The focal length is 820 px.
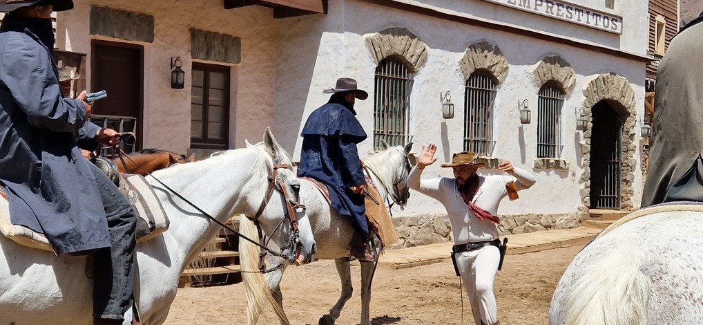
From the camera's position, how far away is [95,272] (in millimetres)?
3875

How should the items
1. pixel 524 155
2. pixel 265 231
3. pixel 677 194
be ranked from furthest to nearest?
pixel 524 155 > pixel 265 231 > pixel 677 194

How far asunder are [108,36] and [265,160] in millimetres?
7226

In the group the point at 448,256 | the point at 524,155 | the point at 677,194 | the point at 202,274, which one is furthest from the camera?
the point at 524,155

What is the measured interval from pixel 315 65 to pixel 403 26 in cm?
195

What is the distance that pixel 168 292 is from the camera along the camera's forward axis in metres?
4.20

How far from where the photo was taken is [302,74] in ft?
46.4

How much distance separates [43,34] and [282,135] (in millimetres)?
10237

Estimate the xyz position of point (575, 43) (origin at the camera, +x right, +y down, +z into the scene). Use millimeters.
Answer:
(4801, -2594, 18717)

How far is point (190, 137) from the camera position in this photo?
13.2 m

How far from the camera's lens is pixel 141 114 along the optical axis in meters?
12.3

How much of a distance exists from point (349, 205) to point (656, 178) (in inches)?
182

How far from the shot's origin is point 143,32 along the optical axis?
40.0ft

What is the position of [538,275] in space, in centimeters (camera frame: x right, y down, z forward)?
(273, 168, 1267)

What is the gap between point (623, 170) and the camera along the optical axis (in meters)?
20.7

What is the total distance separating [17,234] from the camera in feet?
11.8

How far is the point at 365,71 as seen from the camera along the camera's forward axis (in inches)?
561

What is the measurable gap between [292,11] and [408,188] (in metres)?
6.32

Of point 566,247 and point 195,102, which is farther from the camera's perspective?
point 566,247

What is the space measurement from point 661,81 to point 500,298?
7684mm

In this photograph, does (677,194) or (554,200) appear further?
(554,200)

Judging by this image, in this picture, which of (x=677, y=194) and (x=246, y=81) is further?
(x=246, y=81)

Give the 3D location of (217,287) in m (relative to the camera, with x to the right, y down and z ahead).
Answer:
(-1.86, 1.73, 11.23)
